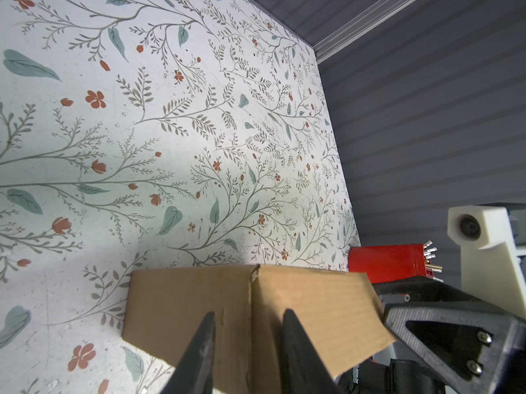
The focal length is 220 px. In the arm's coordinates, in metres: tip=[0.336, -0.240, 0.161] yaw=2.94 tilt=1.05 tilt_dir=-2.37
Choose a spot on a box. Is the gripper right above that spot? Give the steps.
Box: at (191, 307)
Where the gripper would land: (246, 325)
Gap right in the image ~ 0.004 m
Gap up in the image ~ 0.003 m
Image right, in the arm's axes = (cos(yaw), sin(yaw)) = (cos(2.94), sin(2.94)) = (-0.980, 0.200)
Image up, in the arm's axes = (-sin(yaw), cos(yaw)) = (-0.200, -0.980)
Move = gap right * image right + gap up * image up = 0.004 * (-0.980, 0.200) + 0.003 * (-0.200, -0.980) = (-0.005, -0.002) m
Goal = tip + move = (0.336, -0.240) + (-0.005, -0.002) = (0.331, -0.242) m
Length of the move = sqrt((-0.005)**2 + (-0.002)**2) = 0.005 m
Lined up (within 0.02 m)? 0.005 < 0.02, so yes
